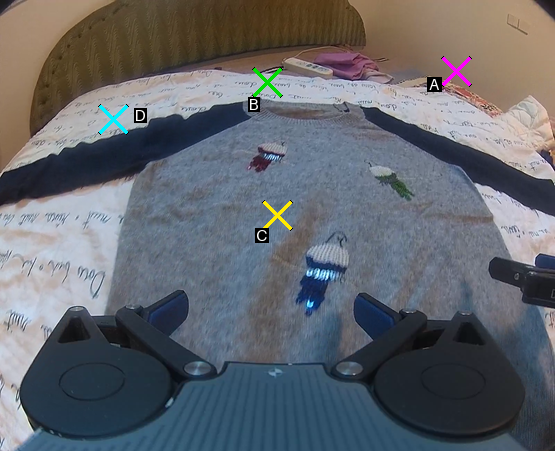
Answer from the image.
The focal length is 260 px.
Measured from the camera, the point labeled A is 1.17m away.
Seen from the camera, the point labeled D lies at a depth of 0.38m.
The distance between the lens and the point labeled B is 0.47m.
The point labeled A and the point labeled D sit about 1.94m from each other.
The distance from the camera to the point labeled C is 0.22m.
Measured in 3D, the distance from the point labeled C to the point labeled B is 0.39m.
